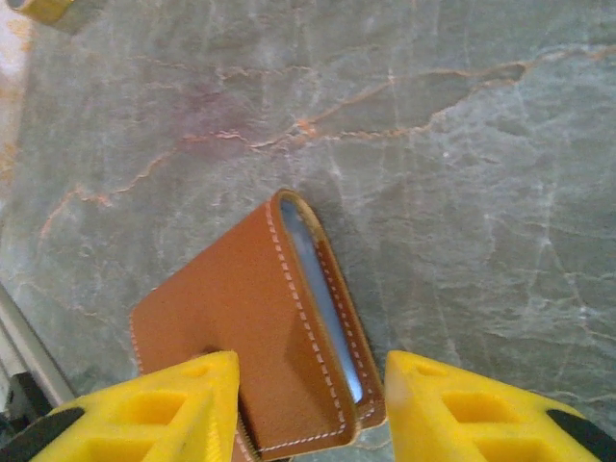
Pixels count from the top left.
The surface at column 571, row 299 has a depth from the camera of 8.6 cm.
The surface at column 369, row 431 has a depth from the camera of 11.5 cm.
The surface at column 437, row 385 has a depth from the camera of 7.2 cm.
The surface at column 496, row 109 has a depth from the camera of 9.8 cm.
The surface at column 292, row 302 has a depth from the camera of 10.8 cm.
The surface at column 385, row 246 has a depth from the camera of 11.5 cm.
